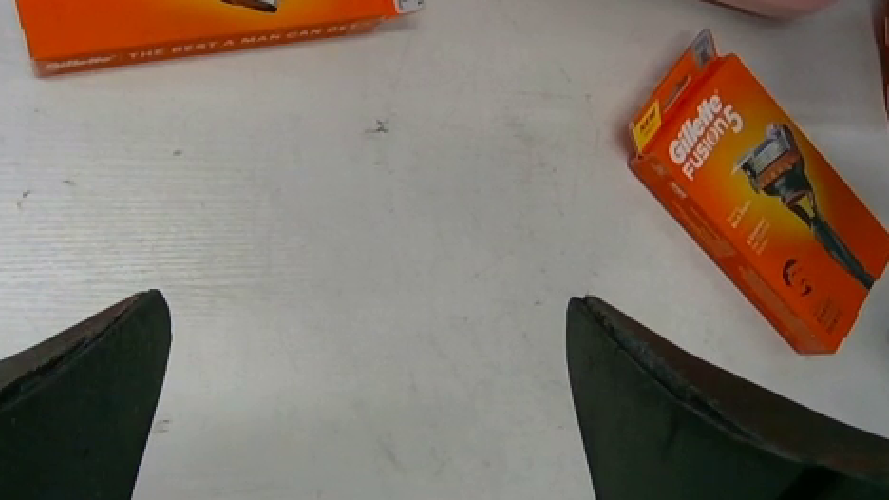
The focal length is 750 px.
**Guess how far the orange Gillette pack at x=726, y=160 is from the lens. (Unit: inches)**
17.8 in.

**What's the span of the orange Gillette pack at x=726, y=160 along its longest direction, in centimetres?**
19.4 cm.

